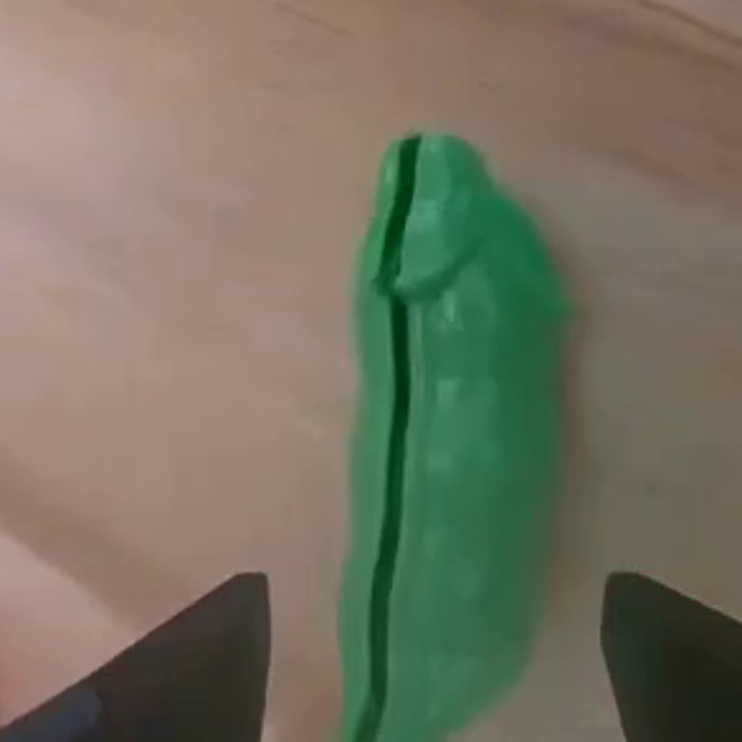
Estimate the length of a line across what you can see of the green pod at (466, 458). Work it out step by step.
True size ≈ 3.6 cm
Endpoints: (350, 452), (560, 463)
Apparent size = √((560 - 350)² + (463 - 452)²) = 210 px
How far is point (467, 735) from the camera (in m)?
0.152
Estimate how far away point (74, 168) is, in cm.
17.4
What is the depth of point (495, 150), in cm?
14.3
